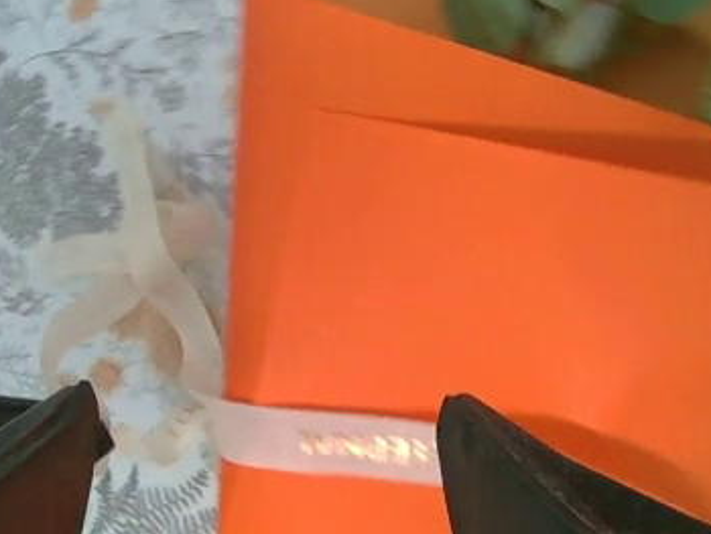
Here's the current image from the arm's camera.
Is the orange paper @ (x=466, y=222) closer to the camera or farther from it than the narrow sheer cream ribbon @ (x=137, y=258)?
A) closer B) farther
A) closer
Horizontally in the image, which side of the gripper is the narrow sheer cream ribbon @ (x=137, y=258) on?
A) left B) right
A) left
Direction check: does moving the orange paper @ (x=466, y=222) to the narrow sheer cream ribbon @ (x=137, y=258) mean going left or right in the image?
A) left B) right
A) left
